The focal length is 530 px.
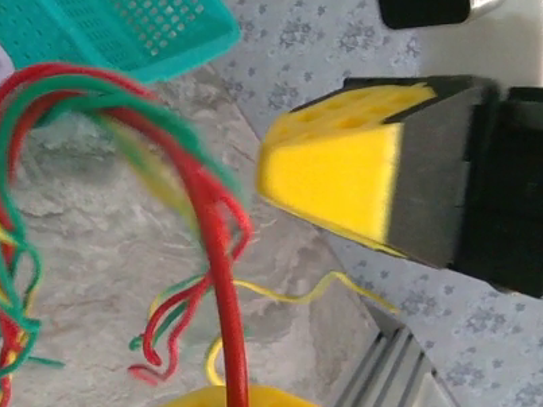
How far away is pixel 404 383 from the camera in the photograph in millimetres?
668

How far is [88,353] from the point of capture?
350mm

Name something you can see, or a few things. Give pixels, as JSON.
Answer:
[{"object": "single red cable", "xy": [225, 286]}]

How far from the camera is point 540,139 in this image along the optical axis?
0.18 meters

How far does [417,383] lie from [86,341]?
1.585ft

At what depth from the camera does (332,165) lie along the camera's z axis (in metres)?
0.15

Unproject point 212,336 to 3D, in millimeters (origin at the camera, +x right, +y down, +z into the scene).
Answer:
(-51, 115, 453)

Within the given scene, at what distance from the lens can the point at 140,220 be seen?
1.503ft

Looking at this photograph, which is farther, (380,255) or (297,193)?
(380,255)

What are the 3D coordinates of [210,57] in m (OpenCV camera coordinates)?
(-0.056, -0.134, 0.488)

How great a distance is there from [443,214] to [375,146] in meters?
0.04

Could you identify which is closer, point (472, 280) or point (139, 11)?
point (139, 11)

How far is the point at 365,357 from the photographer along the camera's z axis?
632 millimetres

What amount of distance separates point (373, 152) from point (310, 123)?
1.06 inches

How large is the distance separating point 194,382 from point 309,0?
52.6cm

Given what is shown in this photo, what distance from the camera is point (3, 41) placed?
0.39m

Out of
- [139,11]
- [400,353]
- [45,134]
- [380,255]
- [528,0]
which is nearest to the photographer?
[528,0]

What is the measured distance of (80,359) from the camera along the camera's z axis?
343 millimetres
